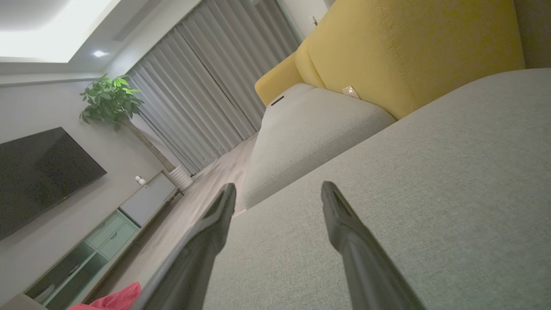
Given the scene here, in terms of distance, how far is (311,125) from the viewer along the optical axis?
30.78 inches

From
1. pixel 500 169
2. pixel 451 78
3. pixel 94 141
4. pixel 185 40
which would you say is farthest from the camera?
pixel 185 40

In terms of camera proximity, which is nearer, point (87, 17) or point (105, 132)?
point (87, 17)

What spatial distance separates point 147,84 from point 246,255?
415.7 centimetres

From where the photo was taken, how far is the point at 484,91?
1.097ft

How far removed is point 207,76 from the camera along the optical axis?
11.474 feet

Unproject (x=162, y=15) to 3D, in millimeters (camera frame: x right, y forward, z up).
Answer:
(-1684, 3063, 2327)

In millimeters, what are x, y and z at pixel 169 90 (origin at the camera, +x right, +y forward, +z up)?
(-1810, 3576, 1390)

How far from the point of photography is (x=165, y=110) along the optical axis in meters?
3.714

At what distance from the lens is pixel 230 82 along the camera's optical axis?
3.539 m

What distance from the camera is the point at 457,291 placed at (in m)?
0.156

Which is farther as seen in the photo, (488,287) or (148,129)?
(148,129)

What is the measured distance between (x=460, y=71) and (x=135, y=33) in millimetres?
4153

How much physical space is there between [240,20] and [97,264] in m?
3.564

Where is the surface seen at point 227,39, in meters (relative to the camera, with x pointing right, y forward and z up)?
(-0.758, 3.287, 2.082)

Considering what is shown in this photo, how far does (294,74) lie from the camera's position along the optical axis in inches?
104.42

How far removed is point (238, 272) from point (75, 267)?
2.223 meters

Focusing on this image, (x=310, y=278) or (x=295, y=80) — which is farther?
(x=295, y=80)

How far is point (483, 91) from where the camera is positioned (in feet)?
1.106

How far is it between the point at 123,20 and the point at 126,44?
1.892 ft

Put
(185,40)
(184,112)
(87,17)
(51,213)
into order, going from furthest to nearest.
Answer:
(184,112), (185,40), (87,17), (51,213)

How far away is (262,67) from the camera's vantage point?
3457 mm

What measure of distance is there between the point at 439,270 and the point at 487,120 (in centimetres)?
23.2
